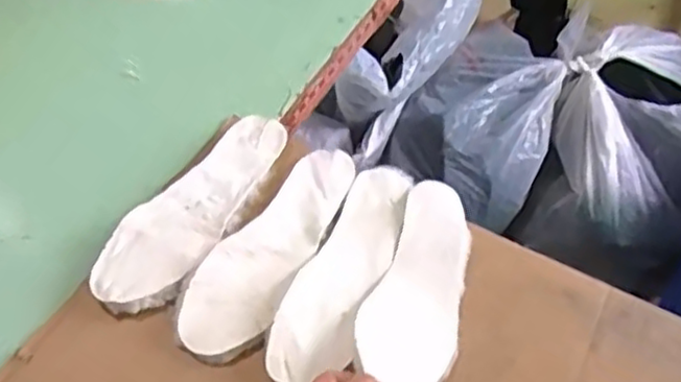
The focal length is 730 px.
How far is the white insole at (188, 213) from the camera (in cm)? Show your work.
Endpoints: (265, 117), (110, 311)
Actual size ≈ 25.8 cm
Size in pixels = √((265 - 110)² + (311 - 117)²) = 248 px
Distance = focal length × actual size / size in pixels = 730 × 25.8 / 248 = 75.9 cm
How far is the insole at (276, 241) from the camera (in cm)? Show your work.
Endpoints: (324, 149), (197, 354)
Actual size ≈ 24.3 cm
Size in pixels = √((324 - 197)² + (354 - 149)²) = 241 px
Distance = focal length × actual size / size in pixels = 730 × 24.3 / 241 = 73.6 cm
